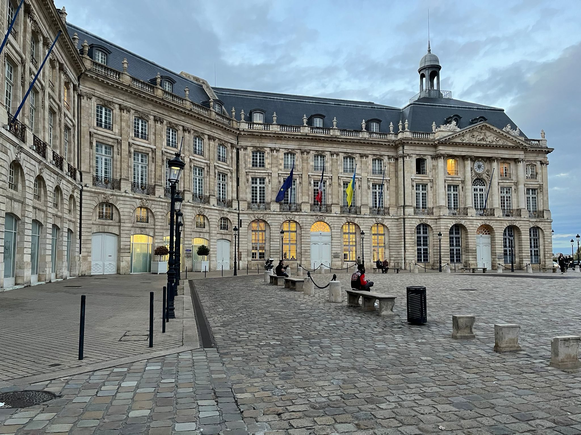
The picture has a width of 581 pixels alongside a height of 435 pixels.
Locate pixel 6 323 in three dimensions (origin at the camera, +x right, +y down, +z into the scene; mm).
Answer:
(-6385, 2381, 10625)

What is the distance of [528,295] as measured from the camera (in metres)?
19.0

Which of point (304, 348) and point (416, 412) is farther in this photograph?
point (304, 348)

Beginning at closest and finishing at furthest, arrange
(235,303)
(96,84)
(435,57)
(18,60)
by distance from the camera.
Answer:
(235,303), (18,60), (96,84), (435,57)

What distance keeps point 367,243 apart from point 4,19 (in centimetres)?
4045

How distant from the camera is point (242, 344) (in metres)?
8.90

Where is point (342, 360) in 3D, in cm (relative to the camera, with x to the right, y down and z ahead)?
(83, 229, 758)

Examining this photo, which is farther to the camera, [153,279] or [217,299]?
[153,279]

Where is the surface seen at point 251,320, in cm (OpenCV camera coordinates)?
(-99, 262, 1200)

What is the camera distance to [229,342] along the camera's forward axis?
908 centimetres

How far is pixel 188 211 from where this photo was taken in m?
41.3

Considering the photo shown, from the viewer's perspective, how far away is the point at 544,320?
39.5ft

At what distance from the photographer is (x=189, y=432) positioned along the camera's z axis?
4.49 meters

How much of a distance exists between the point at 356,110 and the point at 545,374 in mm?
52290

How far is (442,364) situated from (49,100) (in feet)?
84.0

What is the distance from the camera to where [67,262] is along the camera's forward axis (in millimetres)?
29922

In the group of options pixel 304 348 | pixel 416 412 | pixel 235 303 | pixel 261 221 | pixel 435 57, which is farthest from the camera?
pixel 435 57

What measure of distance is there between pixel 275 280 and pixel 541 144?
1812 inches

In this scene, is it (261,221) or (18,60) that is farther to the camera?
(261,221)

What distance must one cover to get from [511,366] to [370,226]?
4587 cm

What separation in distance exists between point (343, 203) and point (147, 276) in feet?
85.0

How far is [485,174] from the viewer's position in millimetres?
55031

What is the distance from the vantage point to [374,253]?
52969 millimetres
